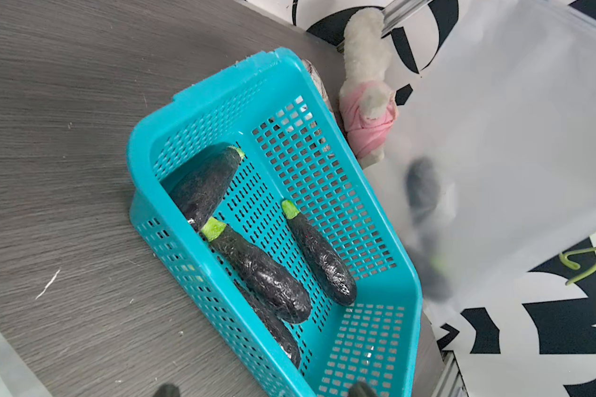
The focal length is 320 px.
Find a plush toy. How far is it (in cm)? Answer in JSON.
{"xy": [368, 107], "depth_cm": 54.1}
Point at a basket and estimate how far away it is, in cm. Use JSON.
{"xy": [257, 109], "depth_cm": 37.7}
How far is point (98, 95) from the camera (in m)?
0.291
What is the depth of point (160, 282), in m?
0.285
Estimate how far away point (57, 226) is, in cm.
23.9
